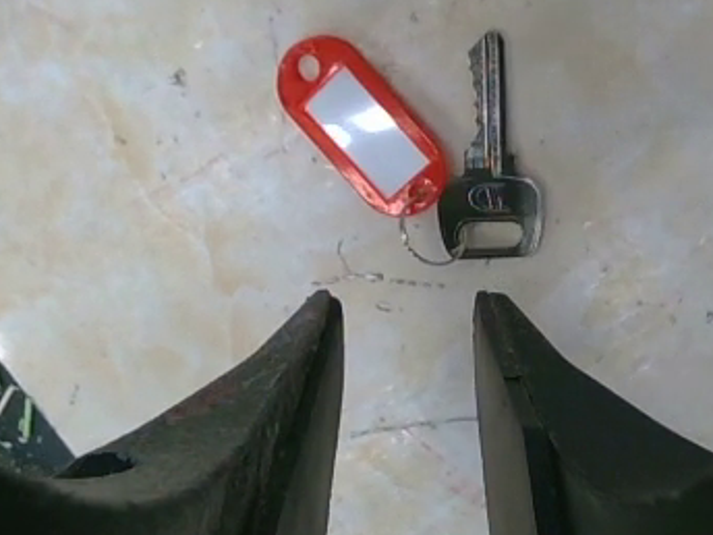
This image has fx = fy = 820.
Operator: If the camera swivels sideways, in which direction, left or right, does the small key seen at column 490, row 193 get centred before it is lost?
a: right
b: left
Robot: a
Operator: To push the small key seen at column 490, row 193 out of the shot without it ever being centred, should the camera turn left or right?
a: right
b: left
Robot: b
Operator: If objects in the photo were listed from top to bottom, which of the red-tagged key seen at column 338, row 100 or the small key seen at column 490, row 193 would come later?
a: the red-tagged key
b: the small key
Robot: b
